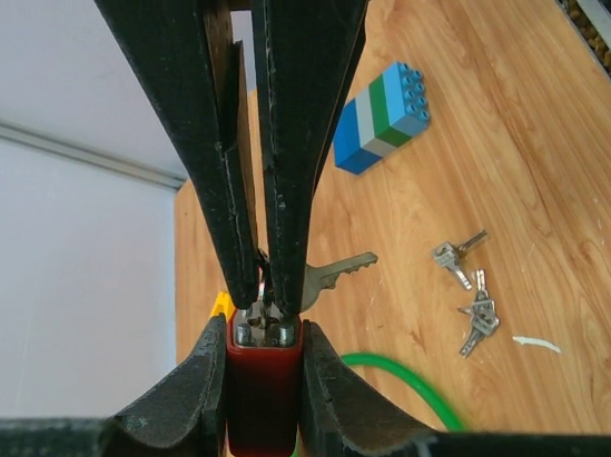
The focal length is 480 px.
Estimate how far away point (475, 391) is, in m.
0.353
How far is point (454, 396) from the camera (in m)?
0.366
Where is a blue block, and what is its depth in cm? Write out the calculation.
Location: (407, 106)
Opposite edges: (401, 63), (411, 135)
Apparent span = sqrt((411 - 401)^2 + (135 - 63)^2) = 73 px
Actual span: about 6.8 cm
Depth = focal length * actual span / apparent span = 480 * 6.8 / 73 = 44.7 cm
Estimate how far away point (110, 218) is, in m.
0.910
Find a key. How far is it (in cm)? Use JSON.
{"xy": [322, 277], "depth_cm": 13.0}
